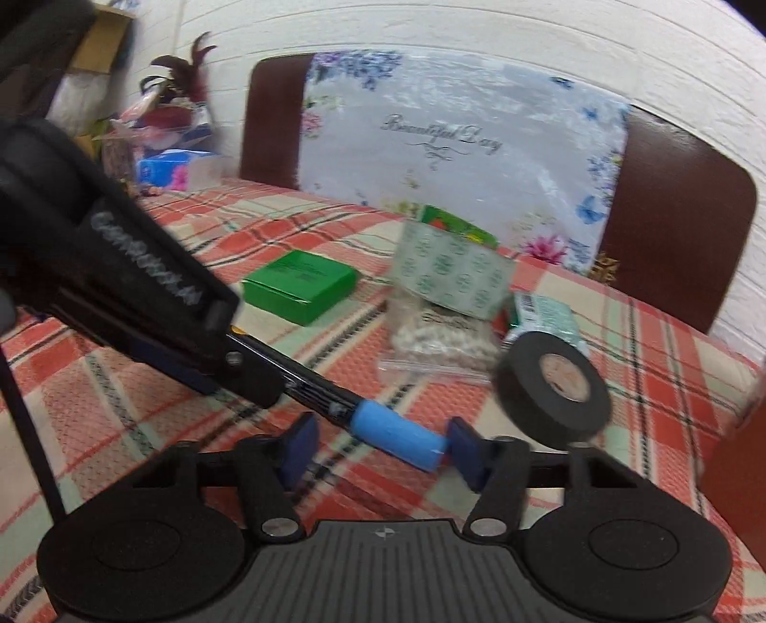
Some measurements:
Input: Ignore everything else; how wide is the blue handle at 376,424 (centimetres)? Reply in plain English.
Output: A gripper closing on the blue handle at 376,424 needs an opening of about 1.6 centimetres.
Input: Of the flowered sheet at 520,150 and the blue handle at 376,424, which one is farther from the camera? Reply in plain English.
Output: Between the blue handle at 376,424 and the flowered sheet at 520,150, the greater distance from the camera belongs to the flowered sheet.
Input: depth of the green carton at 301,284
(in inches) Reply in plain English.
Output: The range from the camera to the green carton at 301,284 is 8.7 inches.
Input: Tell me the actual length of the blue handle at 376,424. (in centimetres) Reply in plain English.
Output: In the real world, the longest dimension of the blue handle at 376,424 is about 4.0 centimetres.
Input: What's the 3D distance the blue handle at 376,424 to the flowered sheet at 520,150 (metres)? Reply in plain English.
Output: As the crow flies, the blue handle at 376,424 to the flowered sheet at 520,150 is 0.378 metres.
